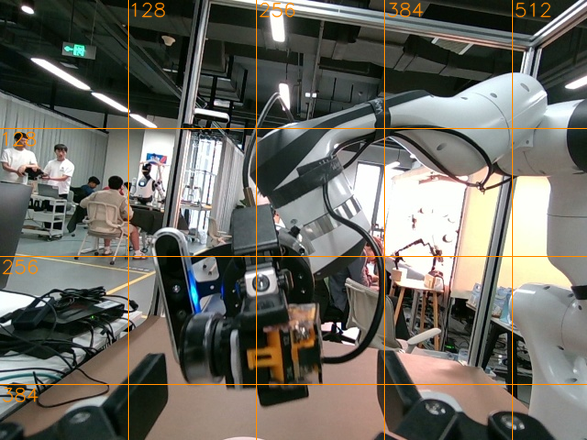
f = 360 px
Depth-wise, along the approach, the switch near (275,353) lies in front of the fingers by 5cm.
